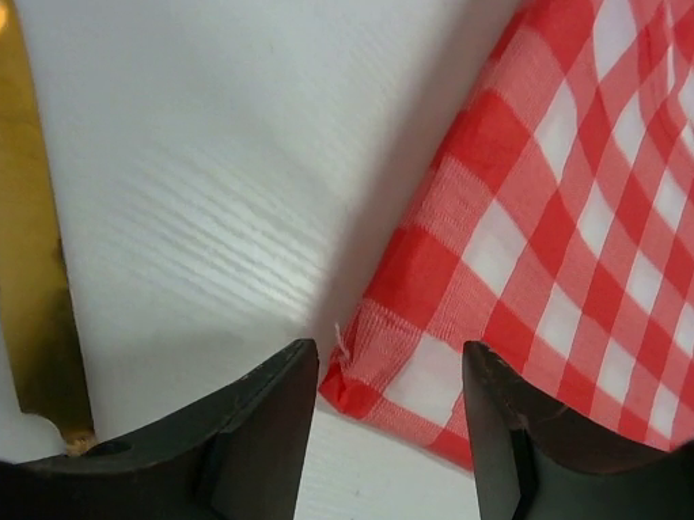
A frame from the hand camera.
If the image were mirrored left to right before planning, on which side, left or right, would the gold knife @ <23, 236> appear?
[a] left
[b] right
[b] right
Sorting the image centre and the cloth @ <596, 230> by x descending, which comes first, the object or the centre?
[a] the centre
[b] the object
[b] the object
